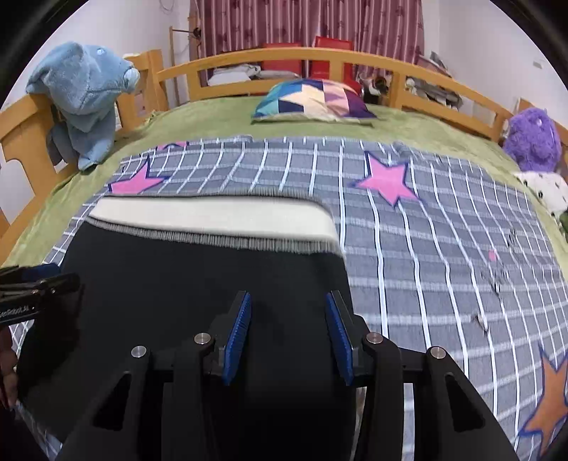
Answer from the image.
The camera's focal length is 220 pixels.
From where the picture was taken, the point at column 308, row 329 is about 0.109m away.
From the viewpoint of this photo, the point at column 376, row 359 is 0.064m away.
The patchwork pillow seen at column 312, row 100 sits 0.544m from the camera.
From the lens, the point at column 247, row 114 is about 0.636m away.
